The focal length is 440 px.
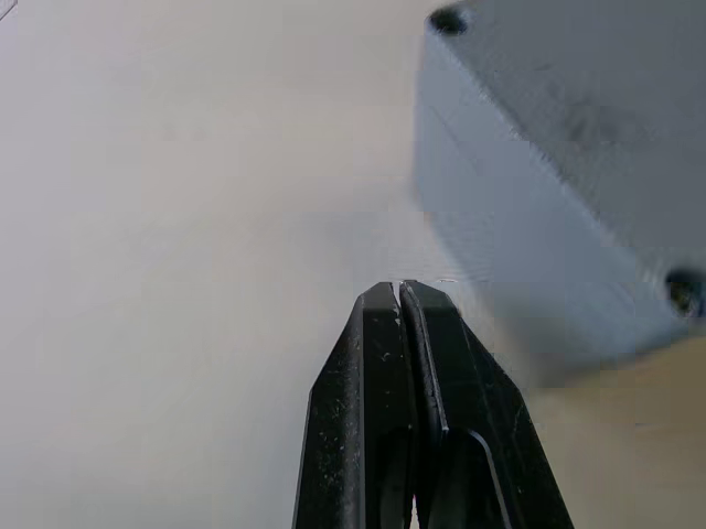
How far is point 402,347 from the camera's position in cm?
6.8

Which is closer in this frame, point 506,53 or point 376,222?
point 506,53

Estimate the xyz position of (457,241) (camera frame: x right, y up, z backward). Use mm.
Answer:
(28, 6, -116)

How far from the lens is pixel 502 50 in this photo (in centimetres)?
8.2

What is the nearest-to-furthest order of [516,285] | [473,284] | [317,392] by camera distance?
[317,392] < [516,285] < [473,284]

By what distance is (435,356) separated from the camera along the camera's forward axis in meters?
0.066

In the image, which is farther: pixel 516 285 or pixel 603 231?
pixel 516 285

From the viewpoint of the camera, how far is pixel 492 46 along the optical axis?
0.082m

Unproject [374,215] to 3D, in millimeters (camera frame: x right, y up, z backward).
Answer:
(6, 14, -128)

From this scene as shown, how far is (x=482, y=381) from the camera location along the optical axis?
64 millimetres

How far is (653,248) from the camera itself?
6.4 cm

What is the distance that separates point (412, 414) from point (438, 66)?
0.068 m

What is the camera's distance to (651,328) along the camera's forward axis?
6.6cm

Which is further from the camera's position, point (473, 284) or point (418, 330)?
point (473, 284)

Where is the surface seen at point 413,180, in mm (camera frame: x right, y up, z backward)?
(18, 25, -128)

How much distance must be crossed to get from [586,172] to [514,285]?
0.104 ft

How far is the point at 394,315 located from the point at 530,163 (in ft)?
0.117

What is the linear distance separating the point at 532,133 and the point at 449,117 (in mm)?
23

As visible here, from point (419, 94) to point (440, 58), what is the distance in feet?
0.049

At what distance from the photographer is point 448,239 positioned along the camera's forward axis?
120 millimetres

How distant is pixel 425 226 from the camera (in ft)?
0.416

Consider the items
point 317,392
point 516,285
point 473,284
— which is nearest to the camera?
point 317,392
